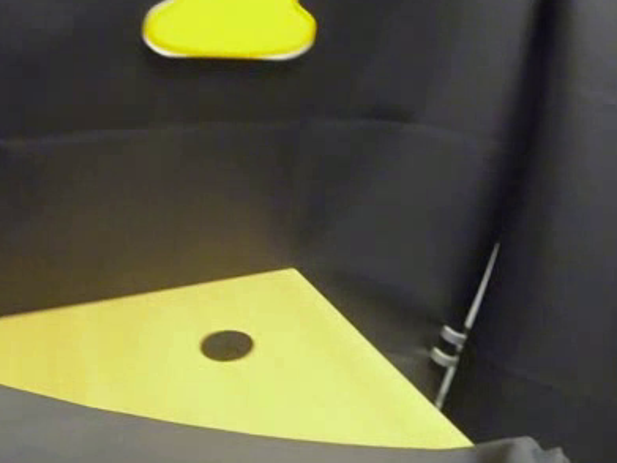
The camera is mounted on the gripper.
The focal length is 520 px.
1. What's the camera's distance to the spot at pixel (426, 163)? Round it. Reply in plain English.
The spot at pixel (426, 163) lies at roughly 61cm from the camera.
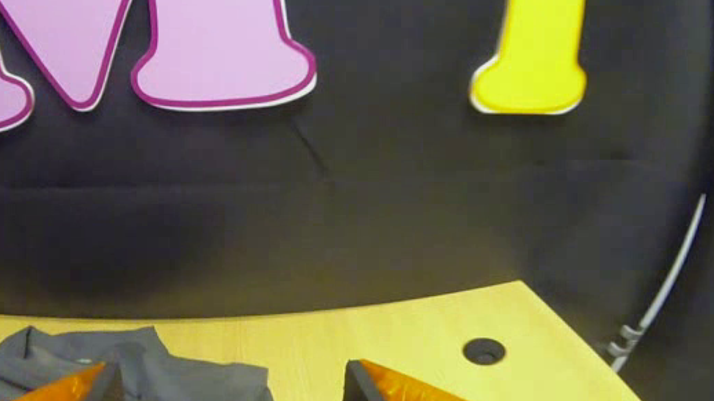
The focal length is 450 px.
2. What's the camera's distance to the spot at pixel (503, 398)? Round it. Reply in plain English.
The spot at pixel (503, 398) lies at roughly 43cm from the camera.
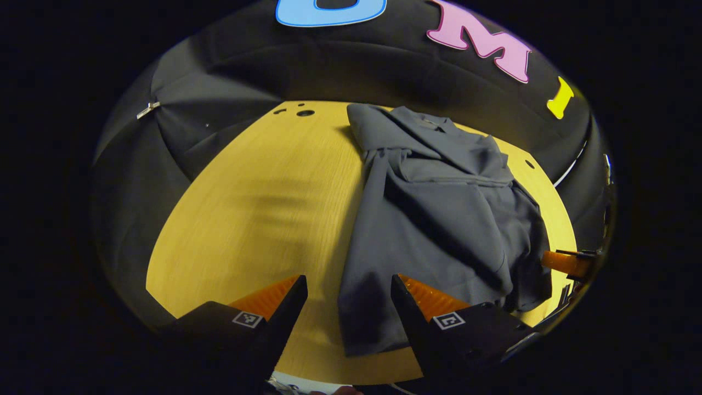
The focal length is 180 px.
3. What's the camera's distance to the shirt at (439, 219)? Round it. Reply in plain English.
The shirt at (439, 219) lies at roughly 20cm from the camera.
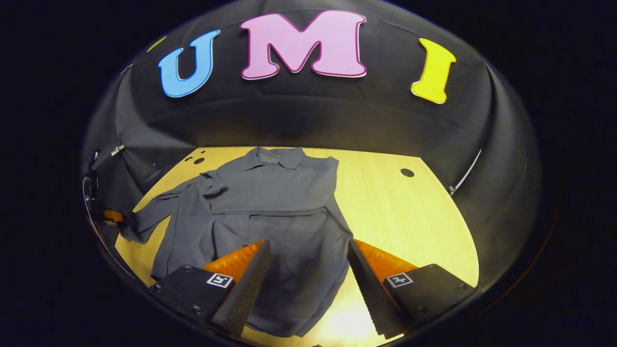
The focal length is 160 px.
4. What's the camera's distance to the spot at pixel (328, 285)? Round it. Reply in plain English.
The spot at pixel (328, 285) lies at roughly 20cm from the camera.
